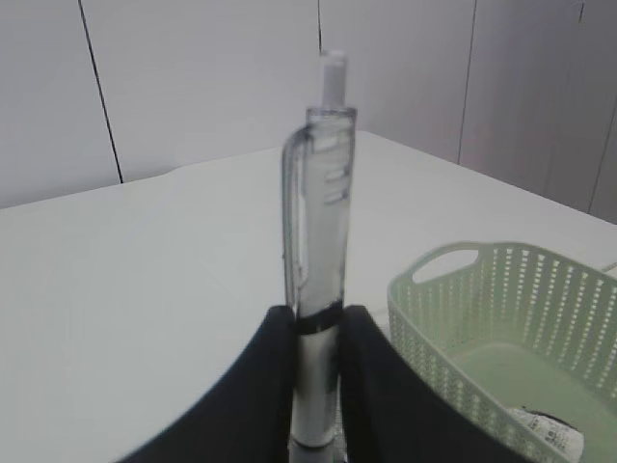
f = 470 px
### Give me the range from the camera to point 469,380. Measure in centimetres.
25.5 centimetres

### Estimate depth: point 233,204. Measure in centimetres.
69.4 centimetres

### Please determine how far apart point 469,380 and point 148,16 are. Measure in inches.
27.6 inches

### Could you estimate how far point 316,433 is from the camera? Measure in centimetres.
11.7 centimetres

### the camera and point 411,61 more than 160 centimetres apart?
nope

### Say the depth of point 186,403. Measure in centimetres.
36.9 centimetres

